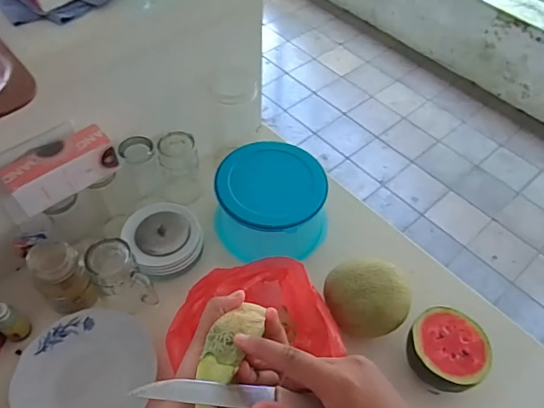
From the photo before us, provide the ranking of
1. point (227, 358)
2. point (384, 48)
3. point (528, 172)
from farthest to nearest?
point (384, 48) → point (528, 172) → point (227, 358)

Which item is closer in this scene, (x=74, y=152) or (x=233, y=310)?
(x=233, y=310)

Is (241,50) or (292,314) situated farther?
(241,50)

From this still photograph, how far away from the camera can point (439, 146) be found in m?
2.186

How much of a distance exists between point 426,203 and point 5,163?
1.689 m

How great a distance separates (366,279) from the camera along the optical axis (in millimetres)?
674

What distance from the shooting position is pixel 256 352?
1.064 feet

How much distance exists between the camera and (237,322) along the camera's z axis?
35.6cm

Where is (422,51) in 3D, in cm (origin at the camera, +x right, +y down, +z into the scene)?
(86.8, -88.0, 261.6)

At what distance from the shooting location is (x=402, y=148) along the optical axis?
217.1 centimetres

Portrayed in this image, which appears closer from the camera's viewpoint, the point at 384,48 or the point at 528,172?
the point at 528,172

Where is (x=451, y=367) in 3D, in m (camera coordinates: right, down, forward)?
(0.248, 0.226, 0.628)

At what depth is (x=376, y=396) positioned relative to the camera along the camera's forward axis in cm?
30.9

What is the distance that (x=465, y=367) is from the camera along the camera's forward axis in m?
0.632

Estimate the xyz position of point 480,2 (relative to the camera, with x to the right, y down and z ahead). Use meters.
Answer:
(1.029, -0.999, 2.246)

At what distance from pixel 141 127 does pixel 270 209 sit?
26.3 cm

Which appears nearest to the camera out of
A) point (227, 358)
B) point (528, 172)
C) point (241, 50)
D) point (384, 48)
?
point (227, 358)

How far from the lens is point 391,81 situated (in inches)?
96.38

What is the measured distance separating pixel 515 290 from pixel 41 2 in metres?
1.769

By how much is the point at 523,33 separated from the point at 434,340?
6.754 ft

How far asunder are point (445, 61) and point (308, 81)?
0.808 metres

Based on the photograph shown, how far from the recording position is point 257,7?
30.62 inches

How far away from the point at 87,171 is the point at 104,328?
0.249 m
